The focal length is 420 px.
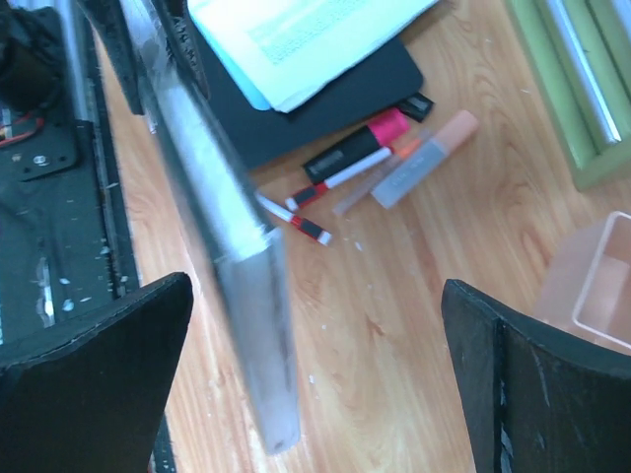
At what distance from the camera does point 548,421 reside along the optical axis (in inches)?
2.83

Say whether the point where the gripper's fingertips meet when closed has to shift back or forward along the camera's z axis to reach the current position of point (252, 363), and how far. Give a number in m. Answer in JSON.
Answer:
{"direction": "back", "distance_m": 0.021}

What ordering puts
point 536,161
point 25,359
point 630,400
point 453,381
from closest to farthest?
point 630,400, point 25,359, point 453,381, point 536,161

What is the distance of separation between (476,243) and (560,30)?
187mm

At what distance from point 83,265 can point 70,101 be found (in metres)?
0.179

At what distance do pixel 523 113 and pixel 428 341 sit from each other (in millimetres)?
232

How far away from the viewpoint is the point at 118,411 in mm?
103

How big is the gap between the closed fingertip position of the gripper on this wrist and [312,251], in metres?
0.247

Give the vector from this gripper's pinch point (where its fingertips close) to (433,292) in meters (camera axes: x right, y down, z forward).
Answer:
(0.105, 0.032, 0.224)

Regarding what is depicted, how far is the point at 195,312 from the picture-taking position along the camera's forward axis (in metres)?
0.402

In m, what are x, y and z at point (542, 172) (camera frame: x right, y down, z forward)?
(0.209, -0.058, 0.378)

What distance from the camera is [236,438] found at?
0.375 meters

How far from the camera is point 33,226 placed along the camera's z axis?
1.443 ft

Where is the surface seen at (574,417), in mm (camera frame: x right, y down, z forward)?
(40, 28, 64)

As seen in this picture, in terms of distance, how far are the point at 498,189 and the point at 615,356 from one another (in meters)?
0.332

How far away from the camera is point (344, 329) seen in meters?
0.379

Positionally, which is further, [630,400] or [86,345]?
[86,345]

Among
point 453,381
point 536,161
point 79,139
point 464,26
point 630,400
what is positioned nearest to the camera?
point 630,400

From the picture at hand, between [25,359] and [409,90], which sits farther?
[409,90]

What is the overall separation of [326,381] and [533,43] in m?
0.366

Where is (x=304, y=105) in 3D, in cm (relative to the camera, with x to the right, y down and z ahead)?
(-1.0, -12.4, 40.0)

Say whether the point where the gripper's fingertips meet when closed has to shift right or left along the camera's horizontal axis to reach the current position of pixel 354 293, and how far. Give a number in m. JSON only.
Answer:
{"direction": "right", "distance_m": 0.036}

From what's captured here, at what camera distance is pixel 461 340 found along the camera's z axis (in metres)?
0.122

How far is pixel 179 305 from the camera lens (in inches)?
5.52

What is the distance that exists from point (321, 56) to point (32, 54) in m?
0.287

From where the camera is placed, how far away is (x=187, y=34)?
0.142 meters

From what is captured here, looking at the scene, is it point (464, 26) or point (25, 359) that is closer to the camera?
point (25, 359)
